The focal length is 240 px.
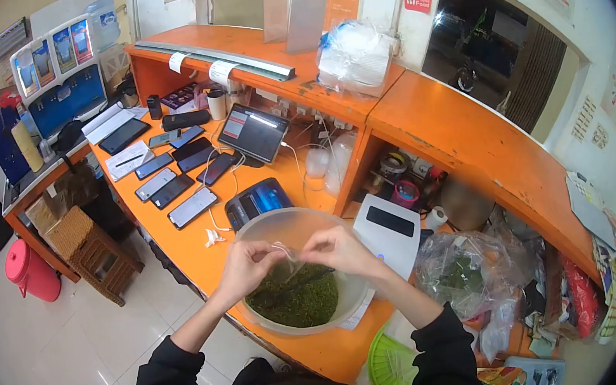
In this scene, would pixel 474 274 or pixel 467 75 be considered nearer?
pixel 474 274

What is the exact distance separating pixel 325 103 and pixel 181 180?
1.949 ft

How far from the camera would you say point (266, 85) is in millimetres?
514

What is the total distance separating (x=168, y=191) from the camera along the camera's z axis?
0.730 metres

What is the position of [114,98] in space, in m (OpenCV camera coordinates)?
(-1.302, -0.627, 1.125)

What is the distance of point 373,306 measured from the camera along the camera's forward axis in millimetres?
603

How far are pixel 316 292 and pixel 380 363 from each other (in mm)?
241

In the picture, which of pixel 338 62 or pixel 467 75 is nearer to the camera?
pixel 338 62

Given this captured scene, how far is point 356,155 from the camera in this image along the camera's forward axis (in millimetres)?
552

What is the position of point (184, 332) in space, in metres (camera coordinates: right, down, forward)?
(-0.177, 0.212, 0.274)

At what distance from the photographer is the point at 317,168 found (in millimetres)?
848

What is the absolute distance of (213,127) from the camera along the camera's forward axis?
101.6 cm

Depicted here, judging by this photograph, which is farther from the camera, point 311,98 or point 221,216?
point 221,216

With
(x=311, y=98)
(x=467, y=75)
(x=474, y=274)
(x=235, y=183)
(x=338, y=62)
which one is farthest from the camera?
(x=467, y=75)

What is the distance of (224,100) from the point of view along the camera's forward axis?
3.337 ft

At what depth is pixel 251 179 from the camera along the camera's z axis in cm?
81.9

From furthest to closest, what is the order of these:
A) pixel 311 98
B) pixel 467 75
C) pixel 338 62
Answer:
pixel 467 75 > pixel 311 98 > pixel 338 62

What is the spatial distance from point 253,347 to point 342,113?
126.1 cm

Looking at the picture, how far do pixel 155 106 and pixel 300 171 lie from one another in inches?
33.45

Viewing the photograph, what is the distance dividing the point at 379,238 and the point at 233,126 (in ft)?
2.141

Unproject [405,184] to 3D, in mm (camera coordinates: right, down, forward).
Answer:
(332, -24, 765)

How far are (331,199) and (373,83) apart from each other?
455 mm

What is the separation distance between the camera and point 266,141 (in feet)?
2.637
